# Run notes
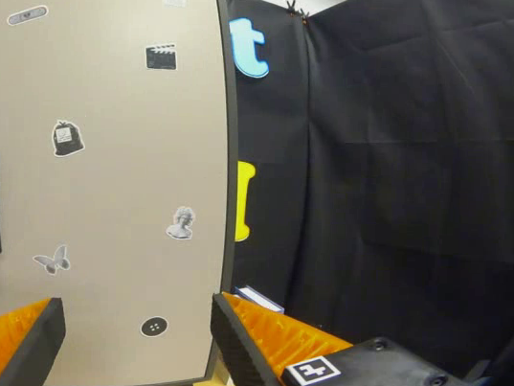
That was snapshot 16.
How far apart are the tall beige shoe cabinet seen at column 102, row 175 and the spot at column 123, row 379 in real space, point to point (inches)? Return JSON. {"answer_in": 15.3}
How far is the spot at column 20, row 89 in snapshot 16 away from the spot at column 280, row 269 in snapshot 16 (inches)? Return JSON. {"answer_in": 44.4}
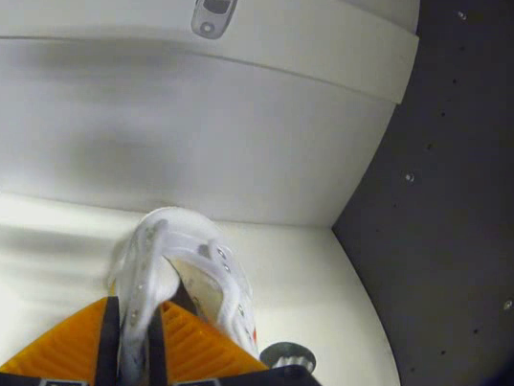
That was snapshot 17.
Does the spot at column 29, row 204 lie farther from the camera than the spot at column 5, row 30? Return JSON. {"answer": true}
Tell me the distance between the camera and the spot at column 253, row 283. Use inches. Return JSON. {"answer_in": 8.8}
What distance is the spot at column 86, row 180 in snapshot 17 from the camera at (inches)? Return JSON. {"answer_in": 8.9}
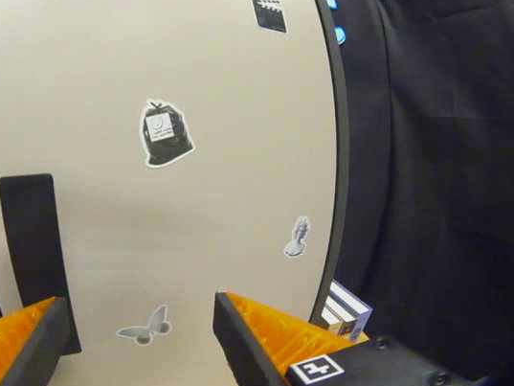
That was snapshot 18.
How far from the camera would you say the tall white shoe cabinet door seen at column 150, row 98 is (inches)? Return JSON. {"answer_in": 9.5}
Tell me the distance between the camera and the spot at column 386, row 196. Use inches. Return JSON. {"answer_in": 43.4}
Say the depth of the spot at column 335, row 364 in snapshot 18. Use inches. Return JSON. {"answer_in": 3.4}
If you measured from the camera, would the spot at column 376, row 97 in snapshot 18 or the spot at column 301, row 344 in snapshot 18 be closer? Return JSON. {"answer": "spot at column 301, row 344 in snapshot 18"}
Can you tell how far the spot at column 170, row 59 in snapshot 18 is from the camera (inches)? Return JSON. {"answer_in": 9.5}
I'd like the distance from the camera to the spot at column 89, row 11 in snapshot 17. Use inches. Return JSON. {"answer_in": 5.7}
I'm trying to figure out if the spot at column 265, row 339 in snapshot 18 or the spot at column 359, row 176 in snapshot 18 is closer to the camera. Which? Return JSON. {"answer": "spot at column 265, row 339 in snapshot 18"}
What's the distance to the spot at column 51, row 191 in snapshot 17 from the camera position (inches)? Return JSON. {"answer_in": 8.8}
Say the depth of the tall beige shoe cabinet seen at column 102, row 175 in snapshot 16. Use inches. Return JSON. {"answer_in": 13.7}
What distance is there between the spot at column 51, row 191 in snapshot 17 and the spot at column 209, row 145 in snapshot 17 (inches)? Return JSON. {"answer_in": 5.6}
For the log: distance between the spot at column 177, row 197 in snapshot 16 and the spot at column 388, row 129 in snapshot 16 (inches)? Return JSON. {"answer_in": 32.2}
